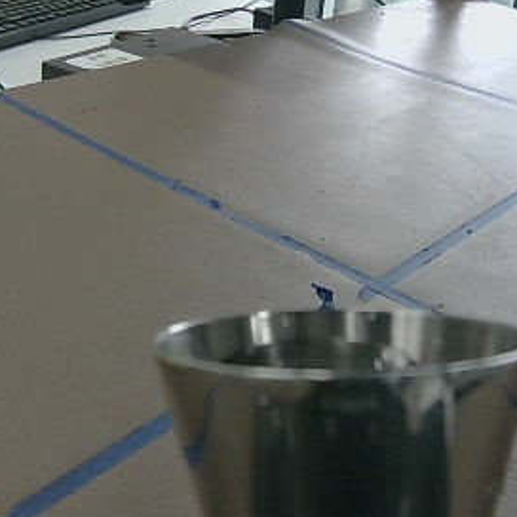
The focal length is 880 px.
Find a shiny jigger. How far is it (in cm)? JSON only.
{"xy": [346, 436], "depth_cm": 9.1}
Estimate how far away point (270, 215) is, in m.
0.603
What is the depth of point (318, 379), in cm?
9.1
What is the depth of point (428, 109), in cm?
83.7
